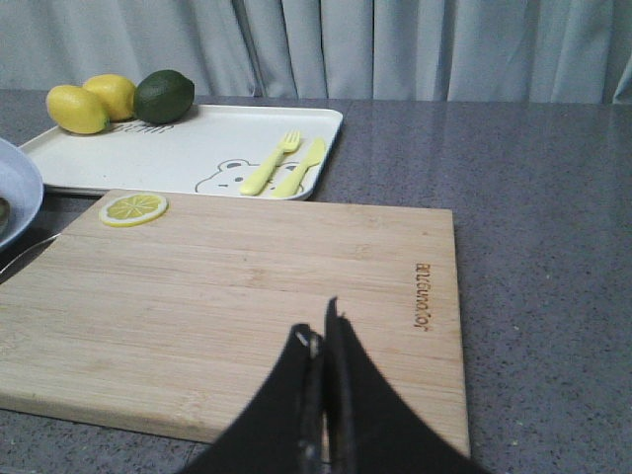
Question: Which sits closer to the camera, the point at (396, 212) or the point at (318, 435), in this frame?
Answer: The point at (318, 435)

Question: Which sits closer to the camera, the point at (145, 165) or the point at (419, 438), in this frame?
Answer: The point at (419, 438)

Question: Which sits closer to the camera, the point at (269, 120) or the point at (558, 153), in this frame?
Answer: The point at (558, 153)

